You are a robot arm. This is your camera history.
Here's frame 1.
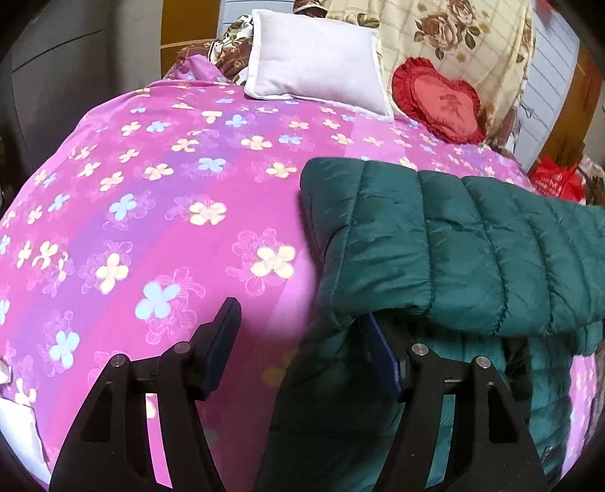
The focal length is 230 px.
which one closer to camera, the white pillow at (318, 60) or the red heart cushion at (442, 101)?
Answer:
white pillow
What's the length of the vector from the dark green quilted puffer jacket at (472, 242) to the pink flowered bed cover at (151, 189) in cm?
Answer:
31.2
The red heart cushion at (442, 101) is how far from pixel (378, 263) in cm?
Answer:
90.7
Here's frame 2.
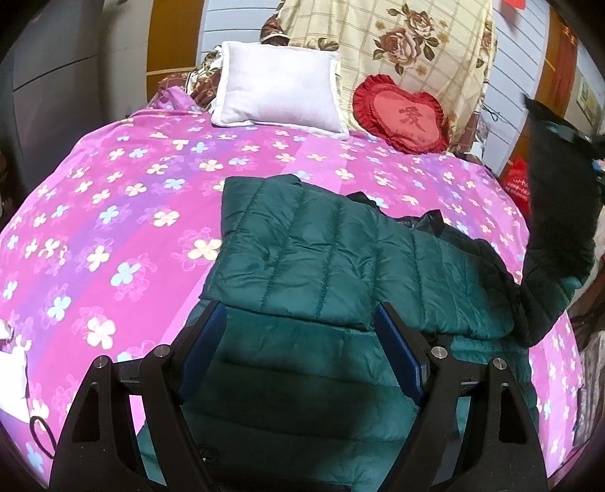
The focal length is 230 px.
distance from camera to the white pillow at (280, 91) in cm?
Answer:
57.2
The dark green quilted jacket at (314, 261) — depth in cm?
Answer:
21.5
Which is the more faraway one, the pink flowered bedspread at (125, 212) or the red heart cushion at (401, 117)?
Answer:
red heart cushion
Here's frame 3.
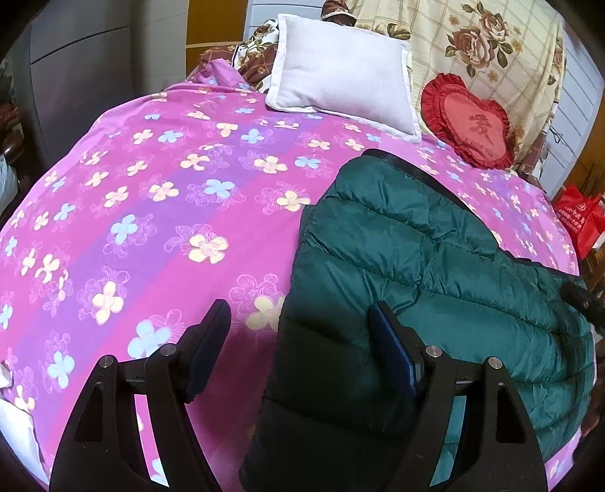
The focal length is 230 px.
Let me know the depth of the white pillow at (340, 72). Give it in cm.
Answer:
44.3
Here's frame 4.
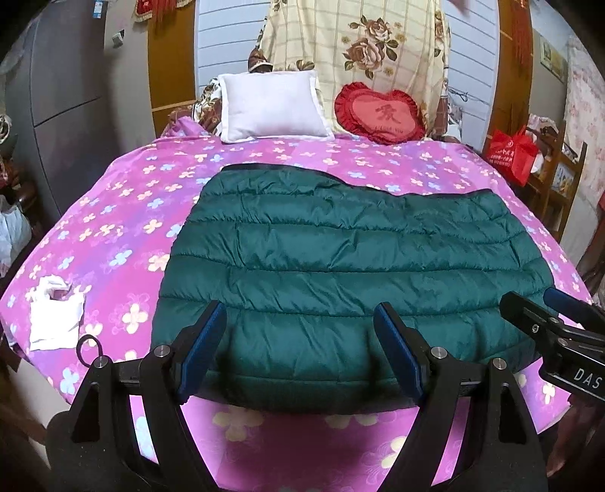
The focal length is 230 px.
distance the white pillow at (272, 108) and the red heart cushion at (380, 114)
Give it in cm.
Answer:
51.6
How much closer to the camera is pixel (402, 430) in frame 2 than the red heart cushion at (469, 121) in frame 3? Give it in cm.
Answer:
44.2
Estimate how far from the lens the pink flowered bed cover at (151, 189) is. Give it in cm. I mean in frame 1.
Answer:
23.0
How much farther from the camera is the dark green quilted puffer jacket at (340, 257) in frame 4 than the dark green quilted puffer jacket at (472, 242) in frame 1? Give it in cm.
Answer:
6.4
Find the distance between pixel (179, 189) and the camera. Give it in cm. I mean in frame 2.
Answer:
33.4
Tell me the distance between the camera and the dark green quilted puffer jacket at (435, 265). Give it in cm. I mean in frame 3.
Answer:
11.9
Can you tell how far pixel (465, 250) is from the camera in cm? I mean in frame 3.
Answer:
13.0
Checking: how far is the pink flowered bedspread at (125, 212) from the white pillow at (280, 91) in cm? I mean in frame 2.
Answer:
54.2
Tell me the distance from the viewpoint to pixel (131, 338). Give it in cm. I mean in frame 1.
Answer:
13.3
